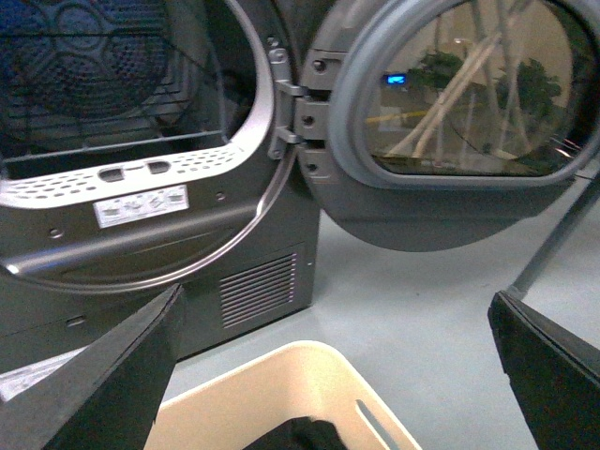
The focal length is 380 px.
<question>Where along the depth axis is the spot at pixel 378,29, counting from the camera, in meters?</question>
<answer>0.431</answer>
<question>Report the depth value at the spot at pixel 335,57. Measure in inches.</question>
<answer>18.1</answer>
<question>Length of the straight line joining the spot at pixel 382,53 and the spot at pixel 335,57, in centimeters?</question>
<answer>5.8</answer>
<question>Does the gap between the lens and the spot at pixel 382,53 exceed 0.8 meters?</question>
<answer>No</answer>
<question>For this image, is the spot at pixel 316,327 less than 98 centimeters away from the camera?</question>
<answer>Yes</answer>
